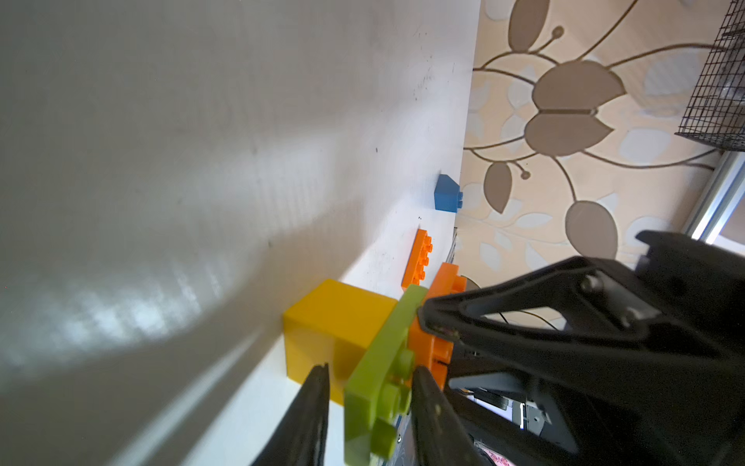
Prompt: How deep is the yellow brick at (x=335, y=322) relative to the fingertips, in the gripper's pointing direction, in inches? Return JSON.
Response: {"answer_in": 0.4}

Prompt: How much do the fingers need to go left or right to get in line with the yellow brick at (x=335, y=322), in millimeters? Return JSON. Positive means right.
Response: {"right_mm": -14}

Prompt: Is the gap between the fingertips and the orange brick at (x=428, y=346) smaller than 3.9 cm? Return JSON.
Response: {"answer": true}

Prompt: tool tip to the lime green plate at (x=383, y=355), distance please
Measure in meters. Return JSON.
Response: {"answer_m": 0.019}

